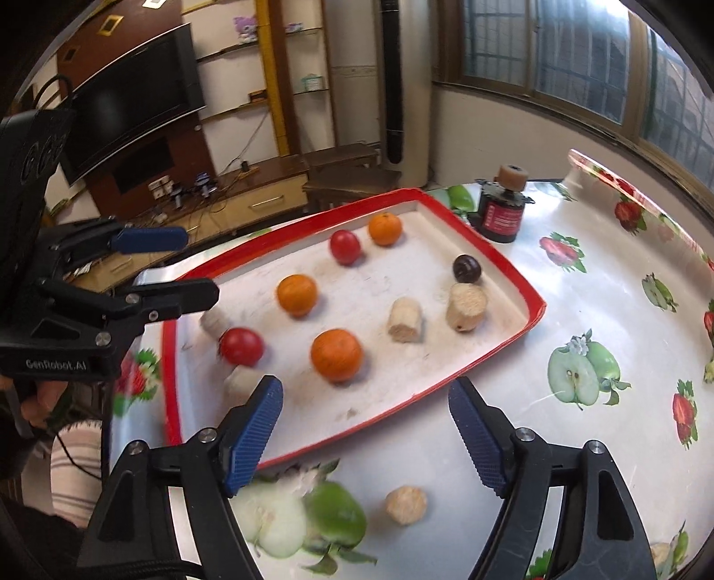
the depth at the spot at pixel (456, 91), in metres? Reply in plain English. The spot at pixel (456, 91) has a depth from the camera of 1.333 metres.
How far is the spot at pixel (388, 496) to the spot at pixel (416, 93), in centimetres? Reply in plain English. distance from the spot at pixel (388, 496) to the spot at pixel (416, 93) is roughly 196.2 centimetres
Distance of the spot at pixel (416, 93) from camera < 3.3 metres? yes
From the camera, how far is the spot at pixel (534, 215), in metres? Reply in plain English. The spot at pixel (534, 215) appears at a camera distance of 0.334 metres.
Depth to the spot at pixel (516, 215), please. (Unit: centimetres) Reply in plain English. The spot at pixel (516, 215) appears at a camera distance of 26.4 centimetres.
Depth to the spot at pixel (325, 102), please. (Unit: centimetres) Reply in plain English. From the viewpoint of this photo, the spot at pixel (325, 102) is 153.2 centimetres away.
